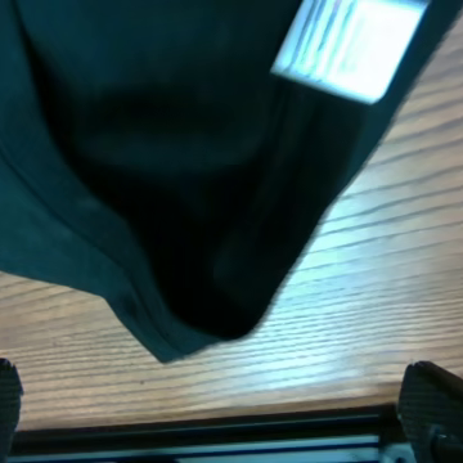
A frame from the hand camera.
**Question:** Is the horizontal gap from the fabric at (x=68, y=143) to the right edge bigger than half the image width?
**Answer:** yes

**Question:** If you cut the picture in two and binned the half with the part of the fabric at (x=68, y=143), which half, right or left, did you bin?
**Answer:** left

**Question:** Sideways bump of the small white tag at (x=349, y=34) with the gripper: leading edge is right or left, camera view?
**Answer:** right

